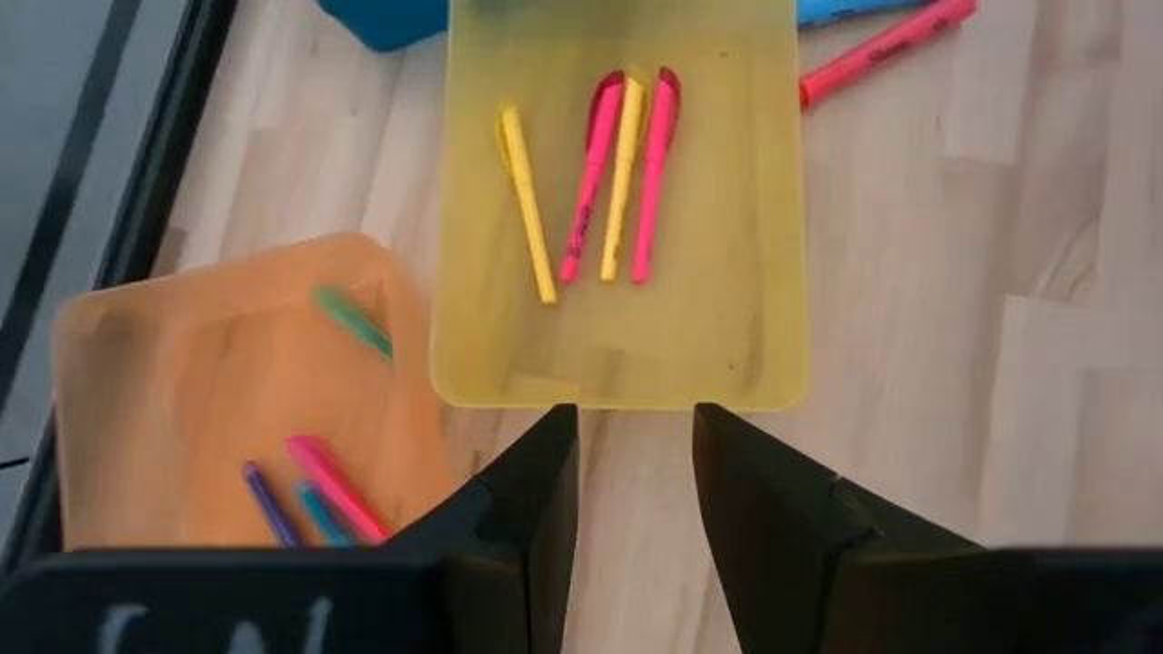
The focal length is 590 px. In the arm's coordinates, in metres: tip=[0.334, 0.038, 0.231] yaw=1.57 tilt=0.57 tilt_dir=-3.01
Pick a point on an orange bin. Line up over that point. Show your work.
Orange bin: pixel (164, 393)
Spot straight below the gripper: (642, 455)
Offset right in the picture ≈ -0.299 m
Offset up in the picture ≈ 0.040 m
Picture right, in the arm's axes = (cos(yaw), sin(yaw)) = (cos(1.57), sin(1.57)) = (0.001, 1.000)
Picture up, in the arm's axes = (-sin(yaw), cos(yaw)) = (-1.000, 0.001)
Move = offset right · picture right + offset up · picture up = -0.299 · (0.001, 1.000) + 0.040 · (-1.000, 0.001) = (-0.040, -0.299) m
Goal = tip + move = (0.334, 0.038) + (-0.040, -0.299) = (0.294, -0.261) m
Length of the move = √((-0.040)² + (-0.299)²) = 0.302 m
Lined up before moving (within 0.02 m)? 0.302 ≥ 0.02, so no
